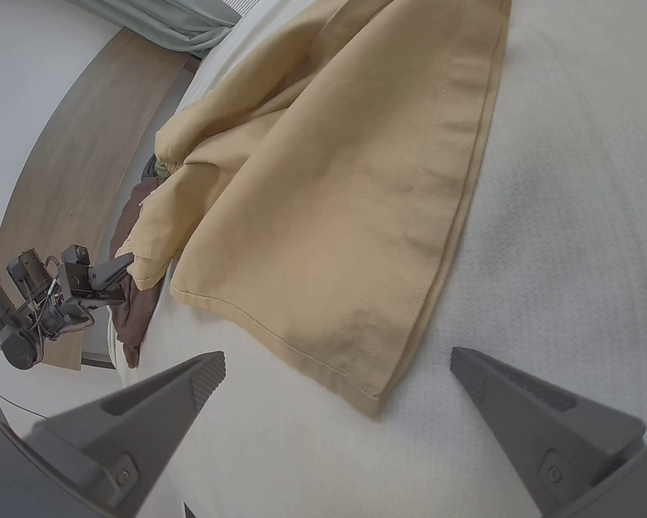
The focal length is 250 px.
**Tell me: the surface at [448, 85] or the surface at [544, 268], which is nearer the camera?**
The surface at [544, 268]

**What's the distance to the surface at [124, 344] from the camera position? Report lengths in mm.**
372mm

**What's the depth of the surface at [532, 114] in this frame? Report lengths in mm.**
66mm

**Of the surface at [368, 393] and the surface at [203, 336], which has the smaller depth?**
The surface at [368, 393]

